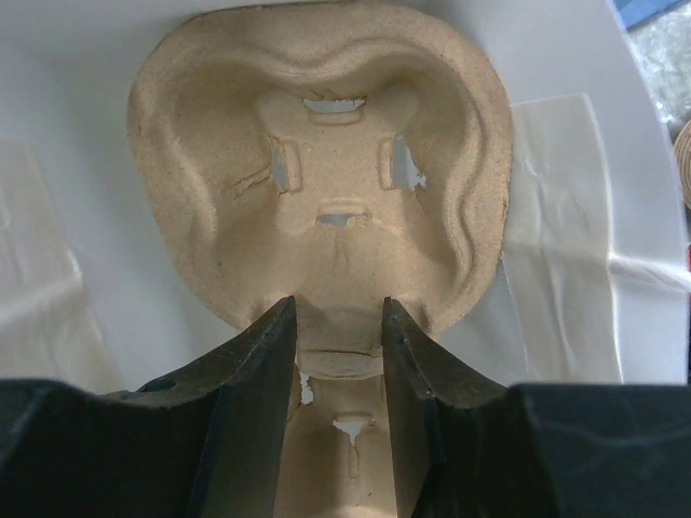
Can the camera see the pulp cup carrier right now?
Yes

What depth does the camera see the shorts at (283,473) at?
I can't spot any shorts.

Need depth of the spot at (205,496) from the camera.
About 0.068 m

